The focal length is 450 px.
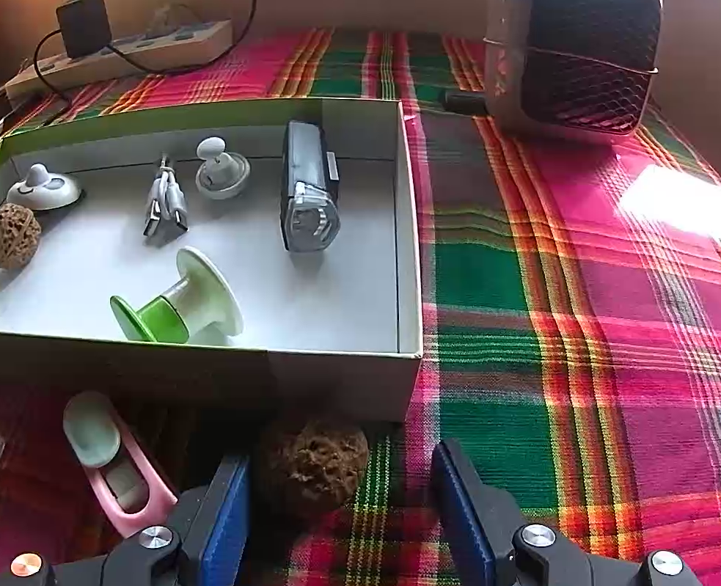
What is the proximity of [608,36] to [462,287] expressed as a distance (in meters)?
0.187

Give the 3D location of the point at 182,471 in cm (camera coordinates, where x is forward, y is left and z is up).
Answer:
(11.8, 5.2, -5.2)

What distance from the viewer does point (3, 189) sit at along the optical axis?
0.210 metres

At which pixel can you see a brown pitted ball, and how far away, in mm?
(312, 465), 102 mm

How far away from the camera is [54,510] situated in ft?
0.342

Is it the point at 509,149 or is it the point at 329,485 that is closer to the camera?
the point at 329,485

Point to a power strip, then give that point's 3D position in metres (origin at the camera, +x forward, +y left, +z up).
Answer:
(140,50), at (0.342, 0.200, 0.233)

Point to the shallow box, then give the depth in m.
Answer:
(345, 373), 0.111 m

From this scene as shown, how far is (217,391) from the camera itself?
119mm

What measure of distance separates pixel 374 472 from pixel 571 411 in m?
0.070

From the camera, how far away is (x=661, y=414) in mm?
135

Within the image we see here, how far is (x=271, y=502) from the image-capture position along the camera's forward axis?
10.2cm

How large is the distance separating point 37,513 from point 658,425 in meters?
0.214

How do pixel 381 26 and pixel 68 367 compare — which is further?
pixel 381 26

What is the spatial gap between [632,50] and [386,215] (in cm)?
19.4

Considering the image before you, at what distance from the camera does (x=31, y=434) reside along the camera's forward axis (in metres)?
0.120

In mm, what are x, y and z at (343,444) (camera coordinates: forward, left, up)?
(108, 4, -37)

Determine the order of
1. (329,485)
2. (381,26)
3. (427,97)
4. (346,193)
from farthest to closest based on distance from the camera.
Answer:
1. (381,26)
2. (427,97)
3. (346,193)
4. (329,485)

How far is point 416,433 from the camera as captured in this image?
13.0cm

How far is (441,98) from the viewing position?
303mm

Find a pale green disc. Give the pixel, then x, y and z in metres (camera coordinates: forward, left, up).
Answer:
[110, 453], at (0.098, 0.064, -0.040)
